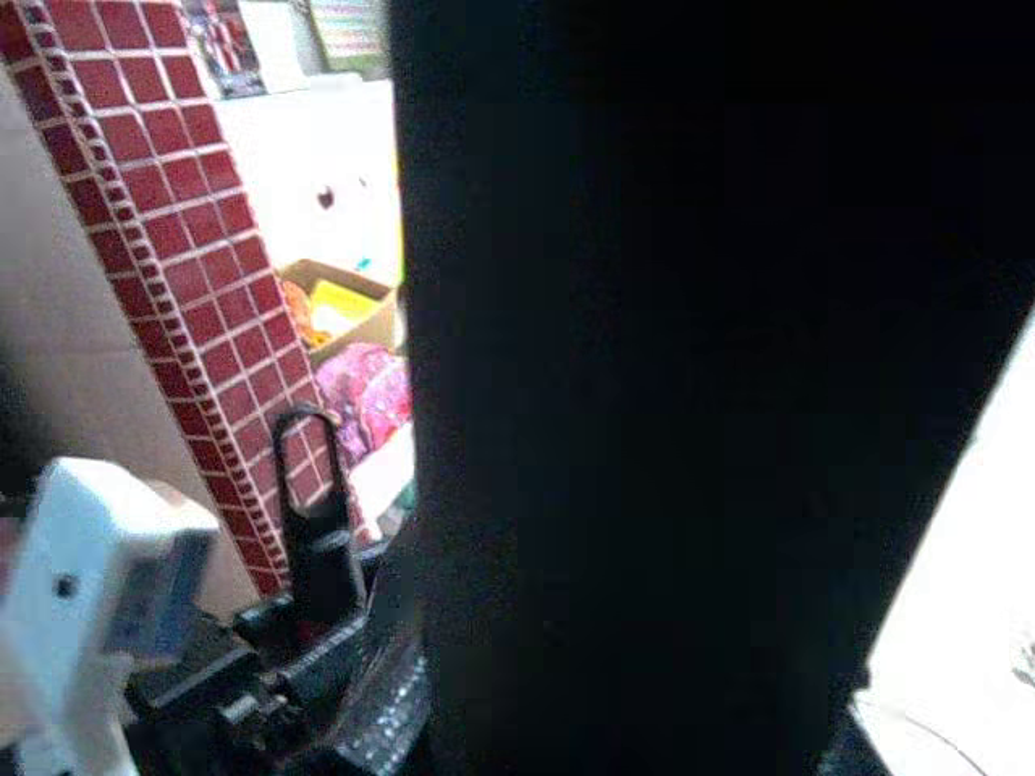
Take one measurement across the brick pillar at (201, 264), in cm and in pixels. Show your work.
Real size: about 16.7 cm
Edges: (120, 303), (259, 237)
Size in pixels = sqrt((259 - 120)^2 + (303 - 237)^2) = 154 px
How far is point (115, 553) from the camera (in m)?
0.140
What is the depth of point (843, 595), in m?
0.063
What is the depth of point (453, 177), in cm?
5.5
